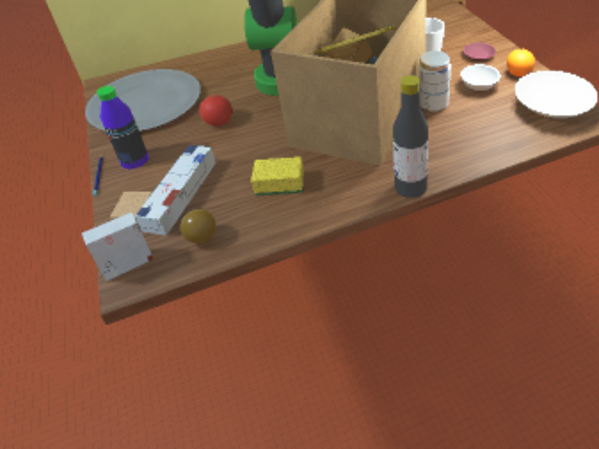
the bottle @ (411, 142) depth (from camera) (millimeters) ... 893
the box @ (176, 190) z distance from camera (millimeters) ... 1024
distance from camera to the ball @ (198, 226) (millimeters) ... 945
the jar @ (434, 80) observed depth (millimeters) ... 1088
the point at (228, 400) camera distance (millimeters) ... 1623
